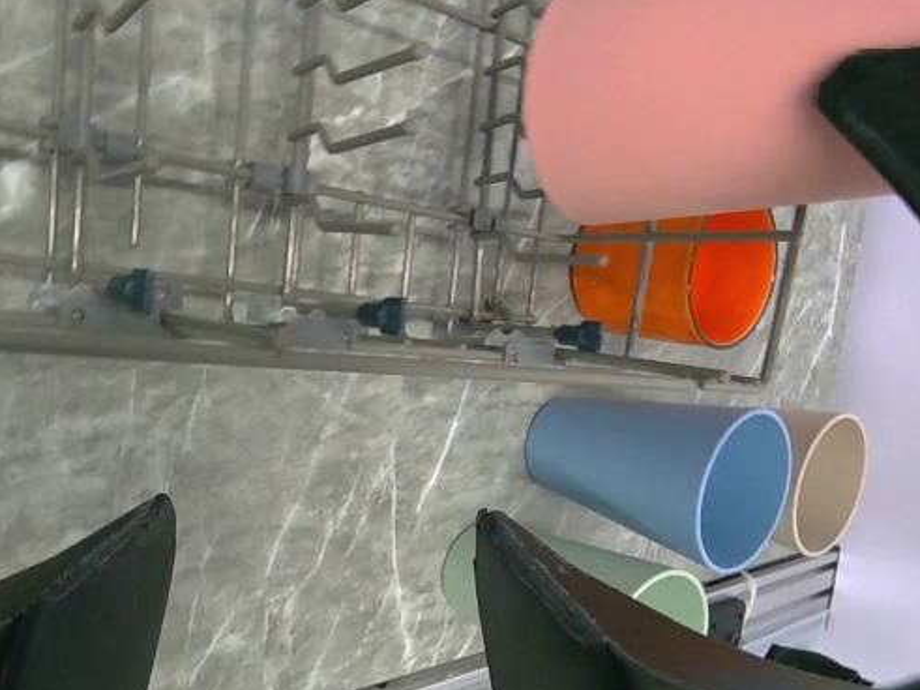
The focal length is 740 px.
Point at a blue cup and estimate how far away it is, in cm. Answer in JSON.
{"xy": [690, 475], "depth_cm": 35.7}
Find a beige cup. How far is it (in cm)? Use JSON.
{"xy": [829, 477], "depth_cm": 46.5}
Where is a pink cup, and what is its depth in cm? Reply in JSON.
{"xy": [669, 87], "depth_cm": 20.8}
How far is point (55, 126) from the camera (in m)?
0.282
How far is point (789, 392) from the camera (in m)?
0.642
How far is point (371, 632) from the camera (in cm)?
42.4
